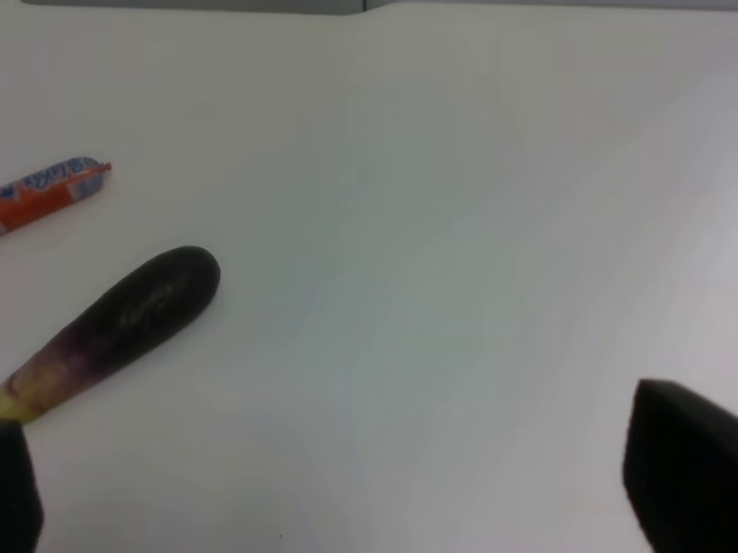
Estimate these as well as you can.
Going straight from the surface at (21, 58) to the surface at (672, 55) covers 53 centimeters.
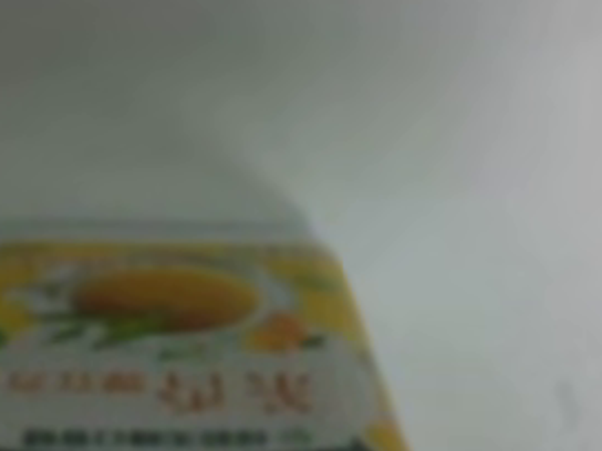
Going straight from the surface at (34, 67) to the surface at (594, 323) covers 7 centimeters.
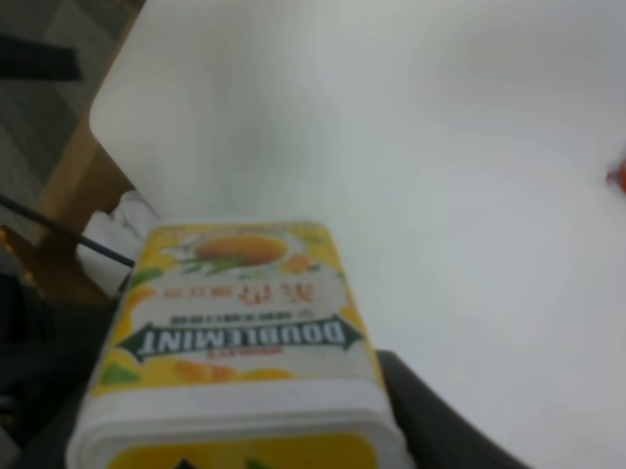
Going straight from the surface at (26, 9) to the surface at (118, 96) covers 150 centimeters.
